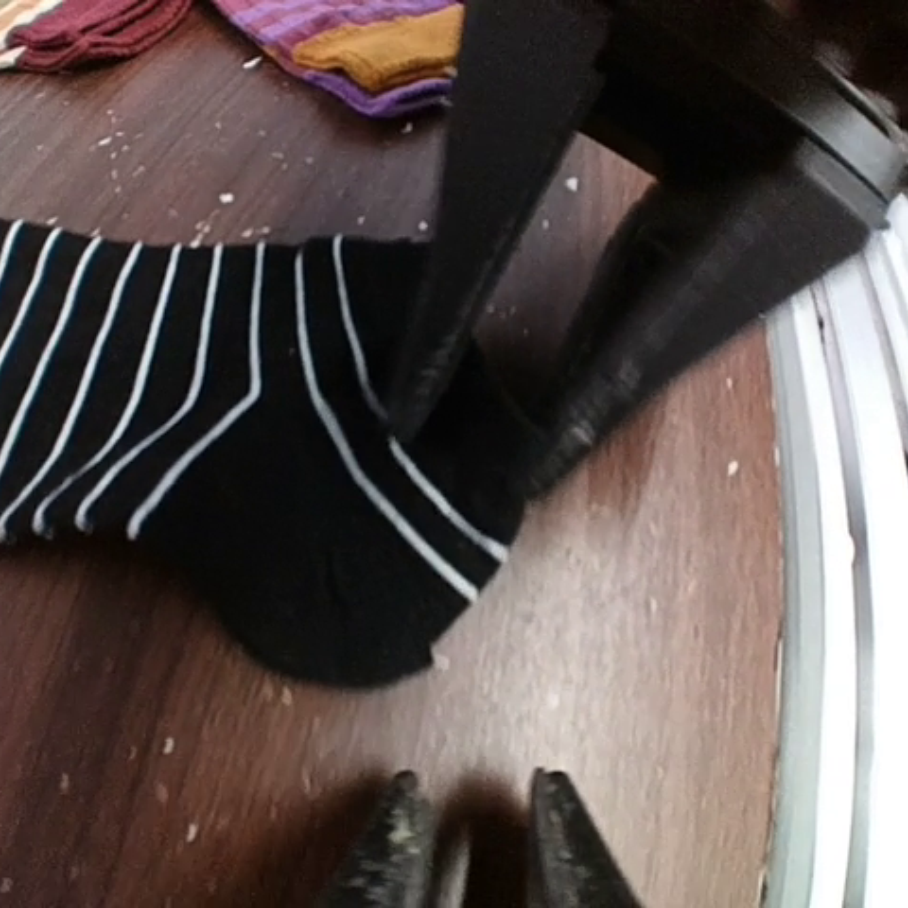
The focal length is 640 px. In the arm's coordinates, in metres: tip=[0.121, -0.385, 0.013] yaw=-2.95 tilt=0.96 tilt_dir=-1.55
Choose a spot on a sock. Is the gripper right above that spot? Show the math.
Sock: at (173, 398)
Going straight down, the gripper lands at: (470, 796)
Gap right in the picture ~ -0.061 m
Gap up in the picture ~ 0.068 m
Picture right, in the arm's axes = (cos(yaw), sin(yaw)) = (cos(-2.95), sin(-2.95)) = (-0.982, -0.190)
Picture up, in the arm's axes = (-sin(yaw), cos(yaw)) = (0.190, -0.982)
Move = gap right * picture right + gap up * picture up = -0.061 * (-0.982, -0.190) + 0.068 * (0.190, -0.982) = (0.073, -0.055) m
Target = tip + move = (0.121, -0.385) + (0.073, -0.055) = (0.194, -0.440) m
Distance to move = sqrt(0.073**2 + (-0.055)**2) = 0.091 m
Lined up (within 0.02 m)? 0.091 >= 0.02, so no
